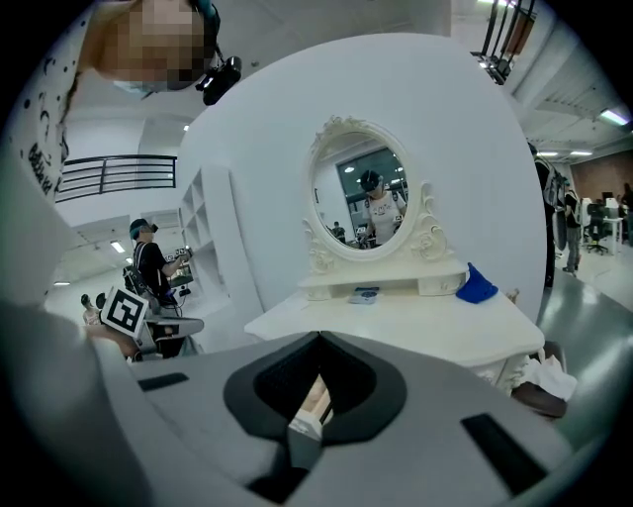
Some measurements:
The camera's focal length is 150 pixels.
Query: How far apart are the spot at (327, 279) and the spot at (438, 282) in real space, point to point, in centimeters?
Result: 46.3 centimeters
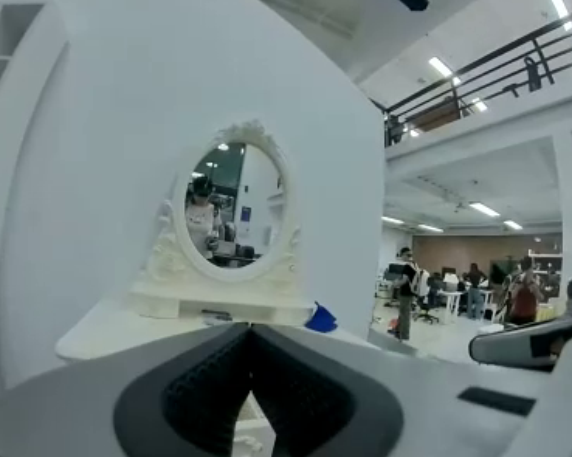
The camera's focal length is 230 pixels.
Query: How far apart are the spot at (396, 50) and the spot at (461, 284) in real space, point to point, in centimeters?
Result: 569.9 centimeters
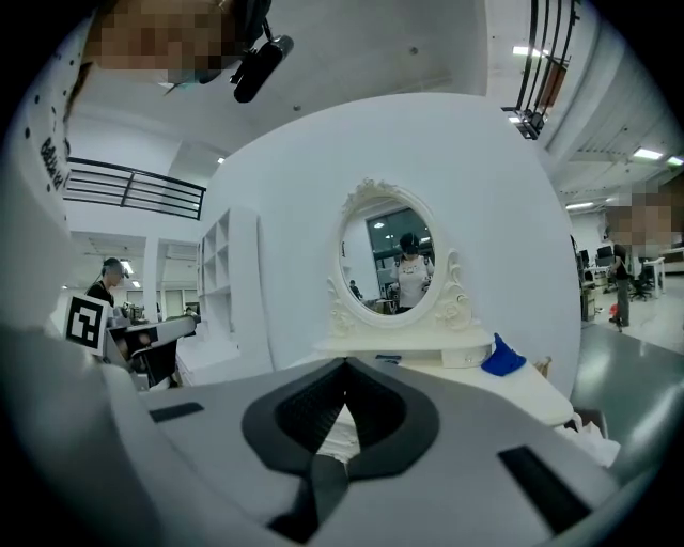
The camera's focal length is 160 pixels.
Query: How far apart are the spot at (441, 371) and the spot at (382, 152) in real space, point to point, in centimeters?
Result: 104.6 centimeters
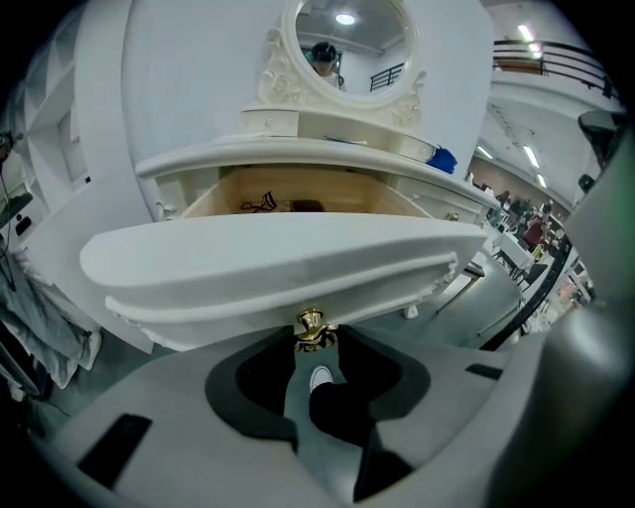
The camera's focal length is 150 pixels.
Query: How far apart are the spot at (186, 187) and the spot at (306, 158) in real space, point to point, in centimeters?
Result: 20.9 centimeters
